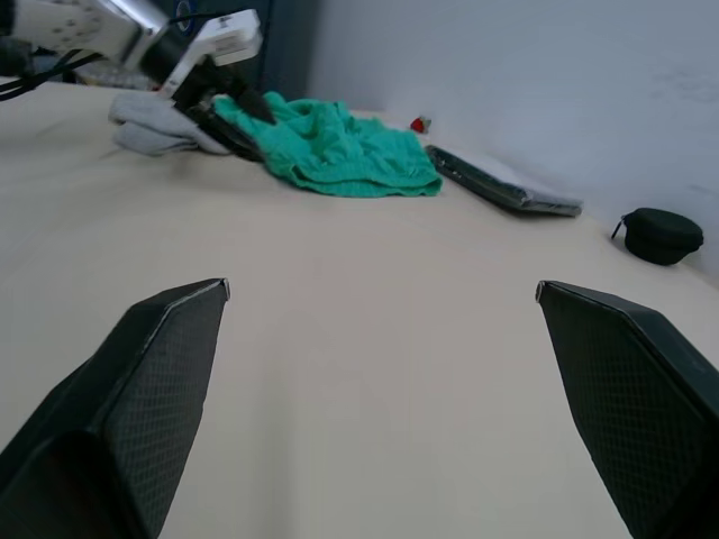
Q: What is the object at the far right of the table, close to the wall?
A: It is a small, round black object that looks like a case or pouch with a strap.
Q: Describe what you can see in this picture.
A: A pale tabletop stretches out between two black gripper fingers, with a robot arm near green and grey cloths at the back left and a few dark objects along the wall to the right.
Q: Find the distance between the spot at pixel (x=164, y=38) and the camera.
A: Approximately 15.1 inches
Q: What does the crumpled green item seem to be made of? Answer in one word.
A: Fabric
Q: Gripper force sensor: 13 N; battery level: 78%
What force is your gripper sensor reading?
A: My gripper force sensor reads 13 N.
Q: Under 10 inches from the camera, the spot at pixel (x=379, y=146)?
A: No
